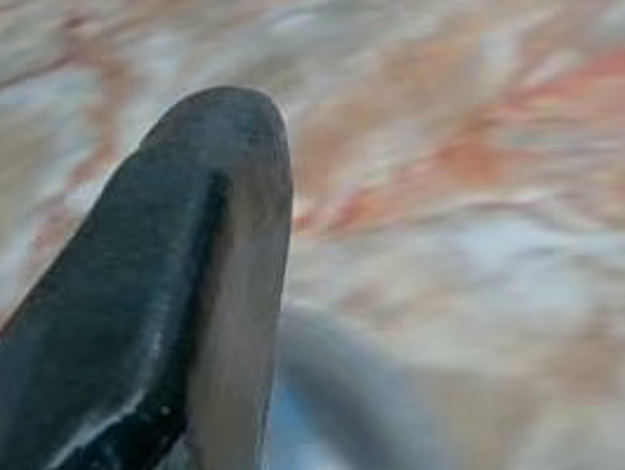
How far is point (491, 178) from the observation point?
0.314 metres

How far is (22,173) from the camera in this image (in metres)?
0.511

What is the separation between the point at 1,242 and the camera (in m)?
0.428

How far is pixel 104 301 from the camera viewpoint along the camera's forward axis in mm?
63

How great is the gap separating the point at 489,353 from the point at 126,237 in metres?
0.181

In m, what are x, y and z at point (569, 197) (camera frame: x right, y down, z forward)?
(0.079, -0.011, 0.286)

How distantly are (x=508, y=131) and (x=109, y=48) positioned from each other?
41.2cm

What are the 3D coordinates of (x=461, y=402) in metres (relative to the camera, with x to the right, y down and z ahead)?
(0.035, 0.039, 0.222)

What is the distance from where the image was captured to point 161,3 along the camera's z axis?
745 mm

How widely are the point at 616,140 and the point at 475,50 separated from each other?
129mm

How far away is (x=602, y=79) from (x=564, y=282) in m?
0.128

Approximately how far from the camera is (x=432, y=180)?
328 millimetres

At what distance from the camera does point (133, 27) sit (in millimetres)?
708

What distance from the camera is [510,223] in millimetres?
285

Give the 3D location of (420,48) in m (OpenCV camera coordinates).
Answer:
(0.052, -0.089, 0.449)

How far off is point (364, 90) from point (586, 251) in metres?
0.190

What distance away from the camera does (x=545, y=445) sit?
20.1 cm

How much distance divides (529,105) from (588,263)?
0.374ft
